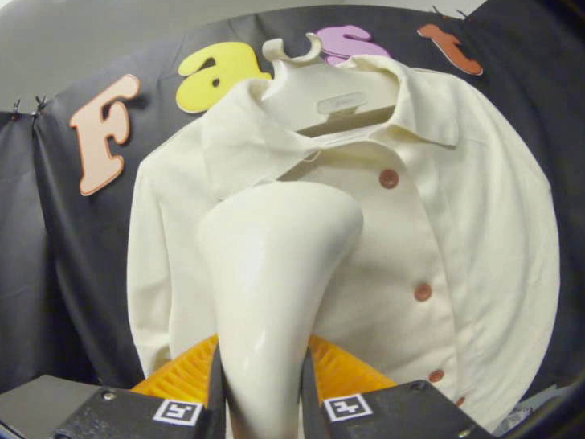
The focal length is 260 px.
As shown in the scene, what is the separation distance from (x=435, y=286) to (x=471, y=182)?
105mm

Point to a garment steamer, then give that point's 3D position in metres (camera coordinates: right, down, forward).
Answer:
[271, 272], at (-0.009, 0.027, 0.115)

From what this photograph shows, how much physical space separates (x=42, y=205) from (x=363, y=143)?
2.547ft

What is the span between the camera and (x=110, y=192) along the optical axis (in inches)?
19.83

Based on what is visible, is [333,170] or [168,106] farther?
[168,106]

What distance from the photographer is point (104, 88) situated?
51.3 cm

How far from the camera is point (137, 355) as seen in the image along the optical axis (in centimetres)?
50.1

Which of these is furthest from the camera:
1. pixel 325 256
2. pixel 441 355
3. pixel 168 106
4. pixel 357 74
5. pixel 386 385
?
pixel 168 106

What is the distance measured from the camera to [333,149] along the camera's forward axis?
0.174 meters

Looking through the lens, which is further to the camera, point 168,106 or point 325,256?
point 168,106

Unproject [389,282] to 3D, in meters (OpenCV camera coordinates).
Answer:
(0.070, 0.051, 0.174)

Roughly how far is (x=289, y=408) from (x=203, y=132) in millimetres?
225

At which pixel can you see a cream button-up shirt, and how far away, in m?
[468, 231], 0.180 m

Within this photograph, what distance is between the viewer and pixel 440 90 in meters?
0.207

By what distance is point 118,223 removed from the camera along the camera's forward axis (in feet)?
1.648

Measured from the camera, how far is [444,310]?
16.9 cm

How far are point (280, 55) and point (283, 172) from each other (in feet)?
0.506

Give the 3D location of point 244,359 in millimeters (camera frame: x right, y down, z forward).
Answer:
(-19, 69, 96)

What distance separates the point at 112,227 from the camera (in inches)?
19.77

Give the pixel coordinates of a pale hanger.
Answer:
(335, 102)
